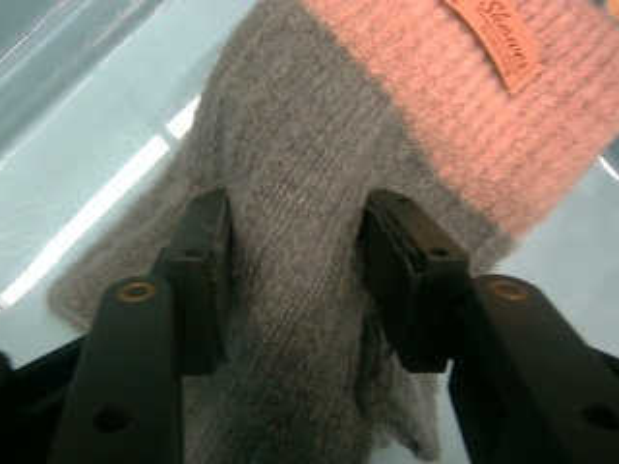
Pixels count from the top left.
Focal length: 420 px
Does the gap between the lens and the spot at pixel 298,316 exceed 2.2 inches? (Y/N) Y
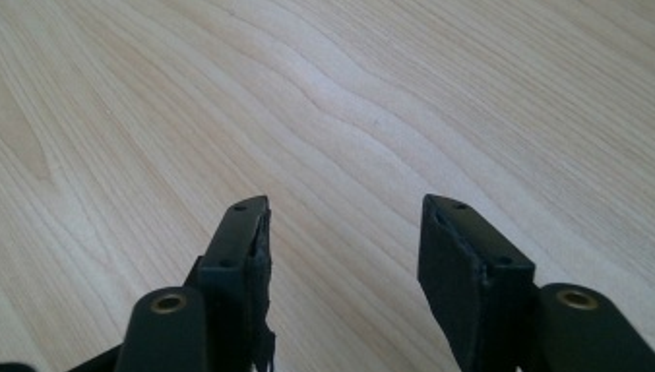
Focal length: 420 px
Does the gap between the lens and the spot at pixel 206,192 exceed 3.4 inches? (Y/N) Y
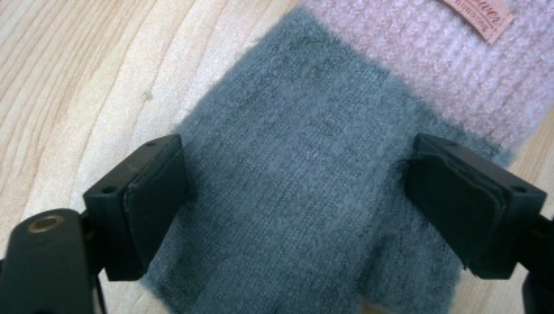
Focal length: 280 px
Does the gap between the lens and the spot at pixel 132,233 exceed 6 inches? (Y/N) N
